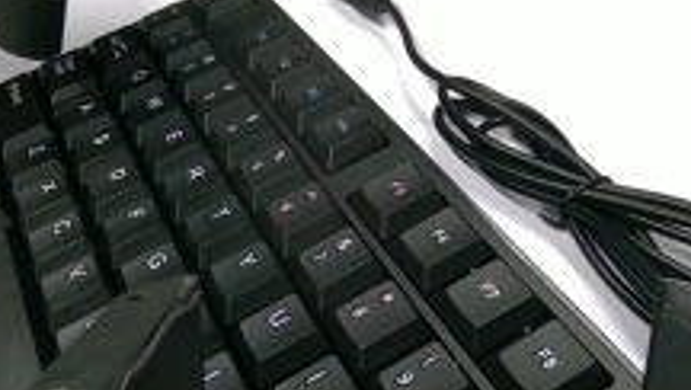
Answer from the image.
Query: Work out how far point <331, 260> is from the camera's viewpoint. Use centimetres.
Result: 15.8
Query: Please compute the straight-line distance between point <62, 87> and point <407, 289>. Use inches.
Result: 5.7
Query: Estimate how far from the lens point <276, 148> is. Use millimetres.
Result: 189
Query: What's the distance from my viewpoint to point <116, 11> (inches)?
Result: 12.0
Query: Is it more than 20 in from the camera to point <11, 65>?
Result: no
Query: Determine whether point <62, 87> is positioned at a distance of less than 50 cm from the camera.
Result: yes
